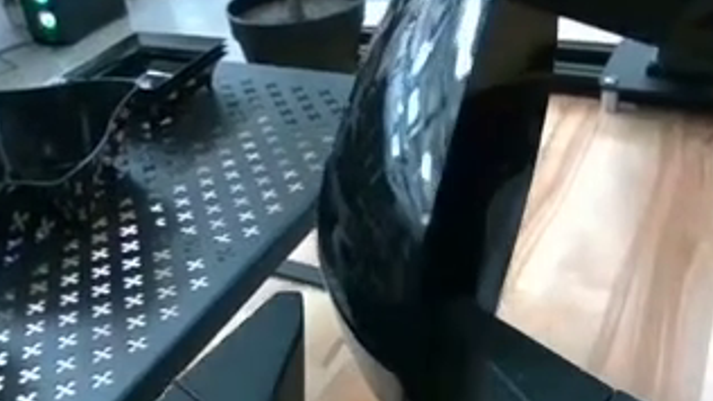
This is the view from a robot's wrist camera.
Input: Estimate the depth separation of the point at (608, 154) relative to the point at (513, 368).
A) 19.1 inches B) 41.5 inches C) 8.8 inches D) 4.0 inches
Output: A)
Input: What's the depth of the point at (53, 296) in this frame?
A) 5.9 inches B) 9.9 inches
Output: B)
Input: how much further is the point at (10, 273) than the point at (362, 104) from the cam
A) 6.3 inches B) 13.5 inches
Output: A)
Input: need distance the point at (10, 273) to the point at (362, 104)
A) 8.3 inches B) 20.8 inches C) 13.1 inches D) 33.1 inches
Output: A)
